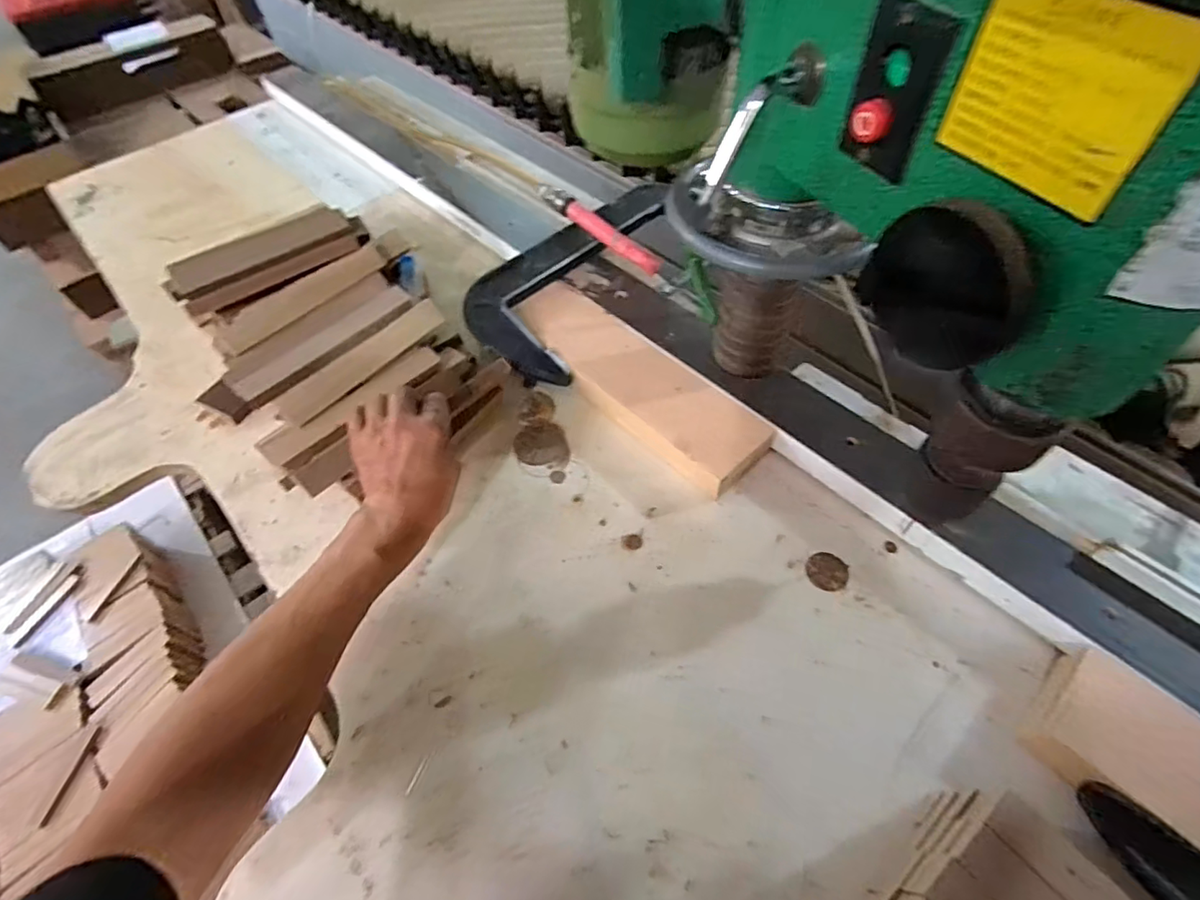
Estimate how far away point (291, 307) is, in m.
0.572
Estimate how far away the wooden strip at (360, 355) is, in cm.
55.4
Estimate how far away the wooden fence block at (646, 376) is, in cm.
59.1
